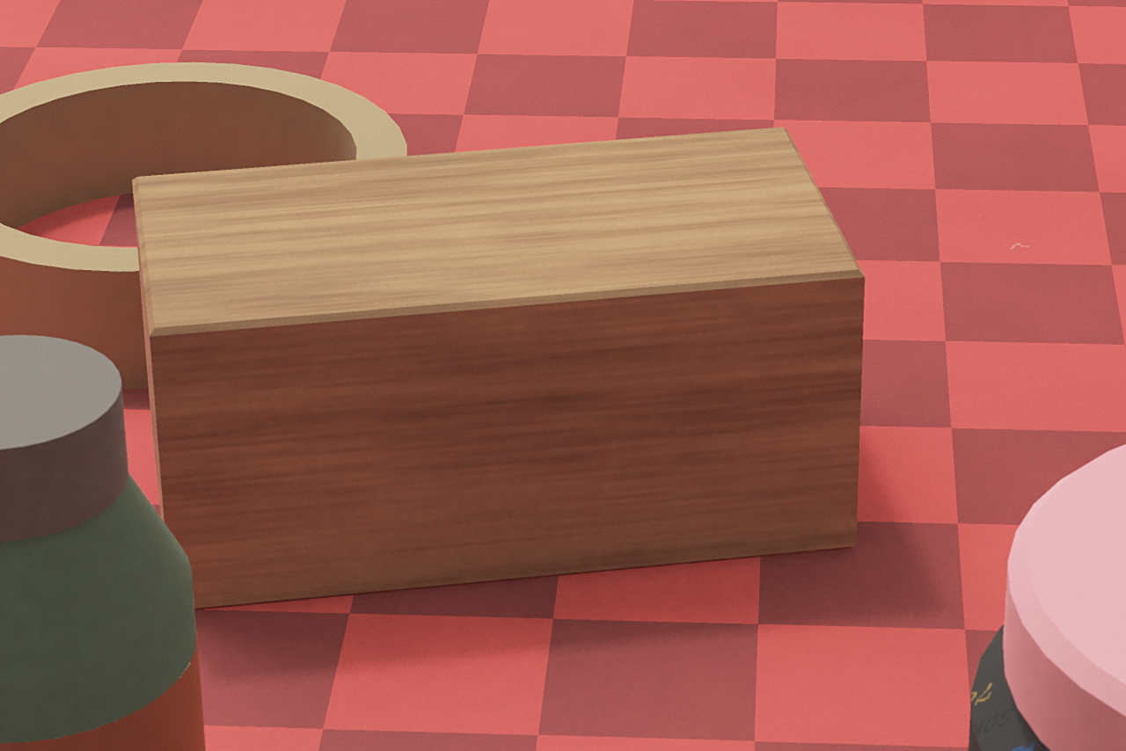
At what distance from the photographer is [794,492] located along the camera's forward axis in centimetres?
56.1

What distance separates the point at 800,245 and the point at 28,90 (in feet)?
0.653

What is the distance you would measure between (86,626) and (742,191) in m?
0.184

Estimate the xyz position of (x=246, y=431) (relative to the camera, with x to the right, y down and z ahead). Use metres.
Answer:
(-0.050, 0.009, 0.539)

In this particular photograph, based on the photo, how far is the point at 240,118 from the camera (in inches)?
27.03

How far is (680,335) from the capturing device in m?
0.543

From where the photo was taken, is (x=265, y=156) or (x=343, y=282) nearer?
(x=343, y=282)

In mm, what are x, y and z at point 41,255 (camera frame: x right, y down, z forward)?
(-94, -22, 616)

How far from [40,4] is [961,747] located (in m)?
0.354

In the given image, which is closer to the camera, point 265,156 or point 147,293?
point 147,293

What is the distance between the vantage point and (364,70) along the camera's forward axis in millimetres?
749

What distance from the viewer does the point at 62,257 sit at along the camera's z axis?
2.018 ft

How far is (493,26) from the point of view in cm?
77.1

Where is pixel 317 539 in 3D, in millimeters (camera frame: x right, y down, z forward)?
(-40, 27, 550)

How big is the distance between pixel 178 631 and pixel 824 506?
0.160 metres

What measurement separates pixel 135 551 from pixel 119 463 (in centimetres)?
1.2

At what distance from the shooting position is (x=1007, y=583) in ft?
1.254

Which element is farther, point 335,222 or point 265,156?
point 265,156

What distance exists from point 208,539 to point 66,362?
120 mm

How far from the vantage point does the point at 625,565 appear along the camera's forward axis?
56.2 centimetres

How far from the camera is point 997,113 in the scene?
0.725m
